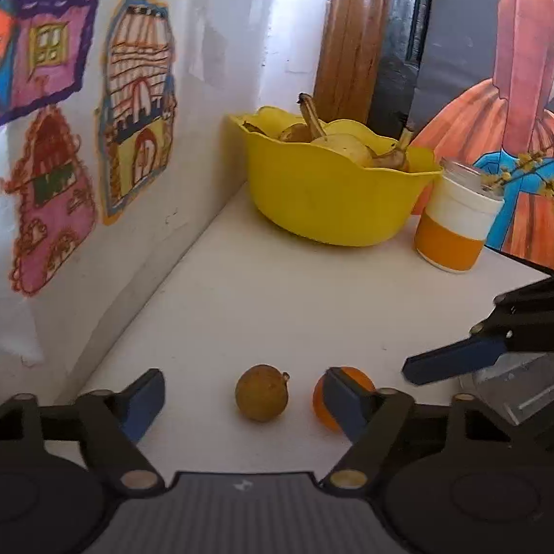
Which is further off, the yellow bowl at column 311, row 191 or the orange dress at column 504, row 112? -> The orange dress
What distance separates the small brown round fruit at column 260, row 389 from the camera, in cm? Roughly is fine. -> 16 cm
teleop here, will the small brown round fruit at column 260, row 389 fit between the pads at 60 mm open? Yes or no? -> Yes
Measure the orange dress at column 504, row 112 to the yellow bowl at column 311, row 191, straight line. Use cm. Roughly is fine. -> 57 cm
